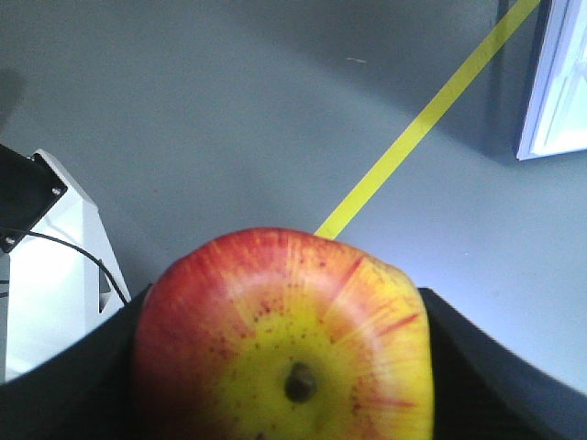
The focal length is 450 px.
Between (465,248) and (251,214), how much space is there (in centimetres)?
57.4

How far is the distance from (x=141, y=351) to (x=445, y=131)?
4.070 ft

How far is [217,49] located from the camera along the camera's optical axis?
5.435 feet

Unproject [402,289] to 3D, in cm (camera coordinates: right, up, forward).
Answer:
(2.5, -1.9, 10.2)

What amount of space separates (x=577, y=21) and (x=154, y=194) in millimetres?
1198

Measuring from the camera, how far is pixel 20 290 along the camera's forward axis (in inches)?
20.39

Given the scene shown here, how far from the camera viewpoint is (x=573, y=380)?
91.8 cm

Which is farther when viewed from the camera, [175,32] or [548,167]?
[175,32]

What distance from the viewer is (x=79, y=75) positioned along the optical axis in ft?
5.995

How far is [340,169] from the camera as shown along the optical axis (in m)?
1.272

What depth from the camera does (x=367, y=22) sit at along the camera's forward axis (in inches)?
58.28

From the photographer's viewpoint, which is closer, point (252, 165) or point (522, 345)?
point (522, 345)

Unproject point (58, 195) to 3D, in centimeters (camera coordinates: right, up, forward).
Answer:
(-28.2, 1.0, 55.3)

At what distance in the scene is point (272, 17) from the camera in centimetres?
163.7

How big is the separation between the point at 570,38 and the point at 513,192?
502mm

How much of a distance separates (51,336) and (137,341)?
48.6cm

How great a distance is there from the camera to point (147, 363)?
0.092m

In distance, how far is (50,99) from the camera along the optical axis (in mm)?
1770

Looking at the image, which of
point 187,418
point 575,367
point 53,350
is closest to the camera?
point 187,418

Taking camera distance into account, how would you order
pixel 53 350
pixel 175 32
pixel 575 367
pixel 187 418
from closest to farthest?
pixel 187 418 < pixel 53 350 < pixel 575 367 < pixel 175 32

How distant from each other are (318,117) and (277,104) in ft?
0.519

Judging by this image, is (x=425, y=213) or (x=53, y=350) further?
(x=425, y=213)

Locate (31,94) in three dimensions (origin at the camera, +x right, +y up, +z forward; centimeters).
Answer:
(-101.3, 42.6, 178.3)
